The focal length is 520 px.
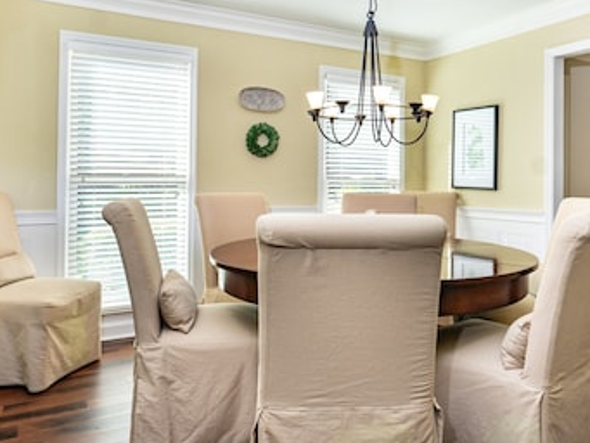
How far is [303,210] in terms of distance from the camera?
4761 mm

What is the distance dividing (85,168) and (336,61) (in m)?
2.42

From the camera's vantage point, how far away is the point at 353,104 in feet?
15.2

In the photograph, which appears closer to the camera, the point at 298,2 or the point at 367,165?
the point at 298,2

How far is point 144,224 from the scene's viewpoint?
7.72 feet

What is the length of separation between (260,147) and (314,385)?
9.95ft

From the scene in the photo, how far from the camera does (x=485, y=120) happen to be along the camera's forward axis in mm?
4522

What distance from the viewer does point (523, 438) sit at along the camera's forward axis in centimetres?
180

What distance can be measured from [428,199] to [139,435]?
2.77 m

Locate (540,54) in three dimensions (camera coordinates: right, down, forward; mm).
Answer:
(2010, -1367, 3959)

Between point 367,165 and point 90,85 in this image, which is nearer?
point 90,85

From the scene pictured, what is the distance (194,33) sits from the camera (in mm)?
4185

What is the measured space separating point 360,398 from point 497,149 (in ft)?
11.1

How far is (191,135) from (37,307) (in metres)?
1.76

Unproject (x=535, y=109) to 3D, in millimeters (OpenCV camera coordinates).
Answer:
(1993, -928, 4065)

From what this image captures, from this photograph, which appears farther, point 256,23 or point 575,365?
point 256,23

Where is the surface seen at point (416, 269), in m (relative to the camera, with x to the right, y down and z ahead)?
(0.38, 0.14, 1.59)

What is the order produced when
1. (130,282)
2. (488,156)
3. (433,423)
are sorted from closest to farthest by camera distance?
(433,423), (130,282), (488,156)

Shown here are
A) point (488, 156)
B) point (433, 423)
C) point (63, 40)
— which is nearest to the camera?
point (433, 423)

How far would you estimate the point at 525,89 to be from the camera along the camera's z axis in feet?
13.6

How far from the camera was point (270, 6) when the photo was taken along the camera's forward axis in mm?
4054

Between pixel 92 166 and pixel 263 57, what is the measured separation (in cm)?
170

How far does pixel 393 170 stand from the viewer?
525 cm
